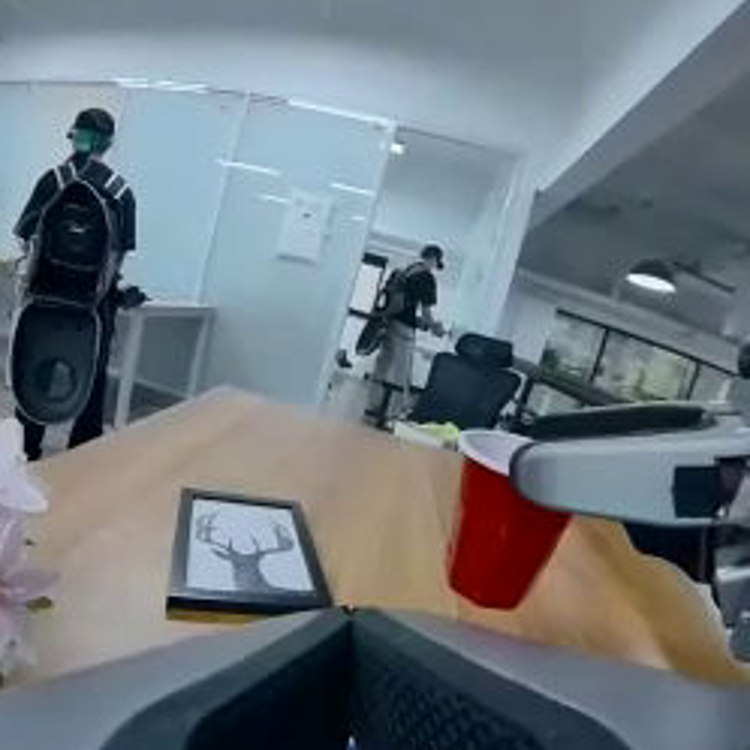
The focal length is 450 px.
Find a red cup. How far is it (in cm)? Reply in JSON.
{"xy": [510, 528], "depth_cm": 21.1}
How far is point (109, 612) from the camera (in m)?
0.333
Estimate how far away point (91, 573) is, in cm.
37.0
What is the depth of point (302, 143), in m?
3.219
